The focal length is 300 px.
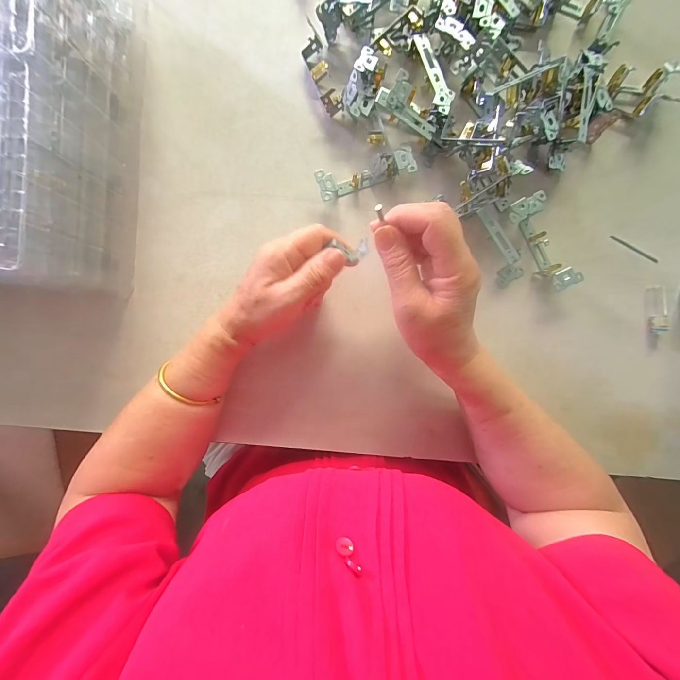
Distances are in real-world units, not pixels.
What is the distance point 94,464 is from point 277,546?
208 millimetres

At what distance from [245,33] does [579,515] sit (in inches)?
23.45

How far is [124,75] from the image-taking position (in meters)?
0.331

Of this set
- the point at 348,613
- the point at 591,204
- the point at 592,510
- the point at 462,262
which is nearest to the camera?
the point at 348,613

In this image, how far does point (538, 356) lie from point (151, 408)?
412 millimetres

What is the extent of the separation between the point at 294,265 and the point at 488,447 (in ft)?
0.838

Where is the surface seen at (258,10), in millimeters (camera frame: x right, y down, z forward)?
(-91, -368, 337)

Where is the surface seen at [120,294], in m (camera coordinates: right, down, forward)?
(-0.252, -0.052, 0.347)

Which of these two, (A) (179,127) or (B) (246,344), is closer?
(B) (246,344)

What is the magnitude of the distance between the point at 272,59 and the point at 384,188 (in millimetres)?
190

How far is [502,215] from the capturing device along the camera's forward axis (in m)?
0.340

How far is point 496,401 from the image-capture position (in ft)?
0.876

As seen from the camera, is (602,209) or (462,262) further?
(602,209)

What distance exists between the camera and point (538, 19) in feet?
1.063

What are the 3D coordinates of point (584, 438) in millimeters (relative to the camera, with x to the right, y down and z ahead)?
(290, 117, 358)

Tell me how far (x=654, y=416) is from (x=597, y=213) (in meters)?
0.243

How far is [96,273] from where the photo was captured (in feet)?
0.993

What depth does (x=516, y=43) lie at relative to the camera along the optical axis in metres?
0.335

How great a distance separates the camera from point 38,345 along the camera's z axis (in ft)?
1.175

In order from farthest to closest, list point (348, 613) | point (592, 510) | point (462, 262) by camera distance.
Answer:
point (592, 510) → point (462, 262) → point (348, 613)

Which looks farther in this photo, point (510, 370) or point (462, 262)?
point (510, 370)

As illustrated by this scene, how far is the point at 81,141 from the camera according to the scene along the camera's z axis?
0.914 feet

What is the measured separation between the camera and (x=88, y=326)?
353mm
